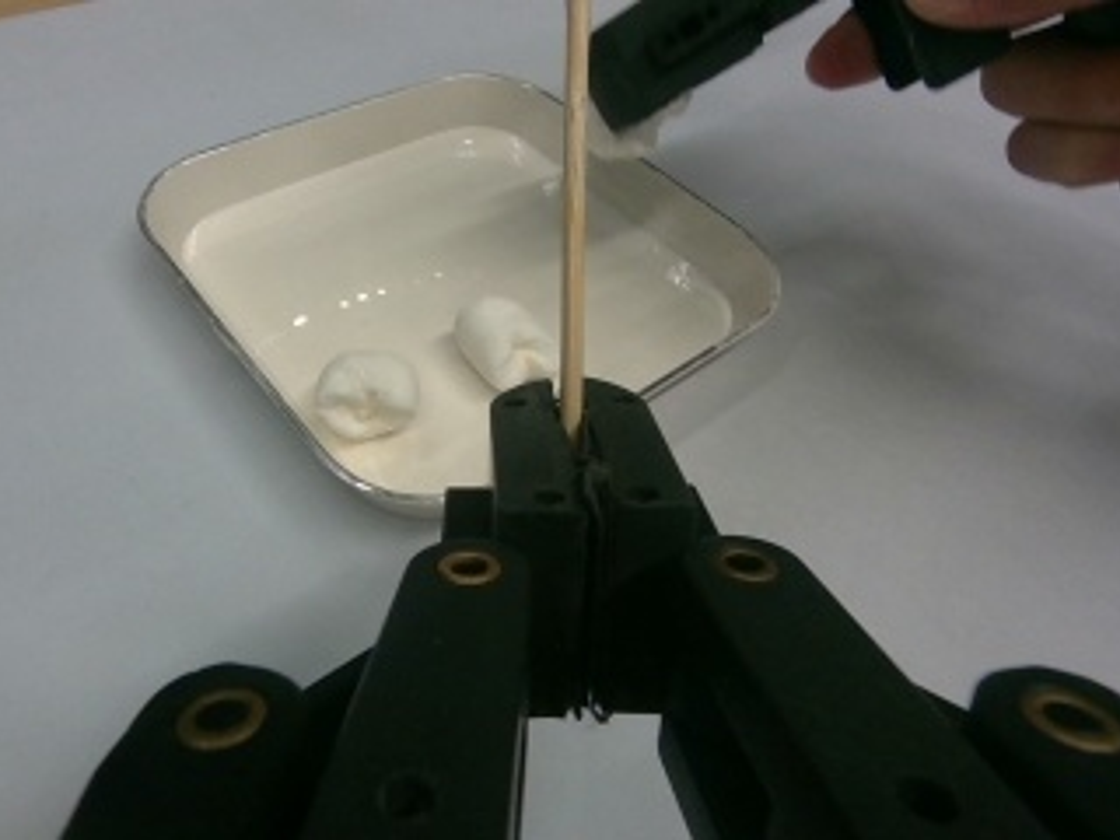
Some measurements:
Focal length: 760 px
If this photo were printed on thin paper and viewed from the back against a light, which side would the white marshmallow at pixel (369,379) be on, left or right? right
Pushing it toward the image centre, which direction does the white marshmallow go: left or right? right
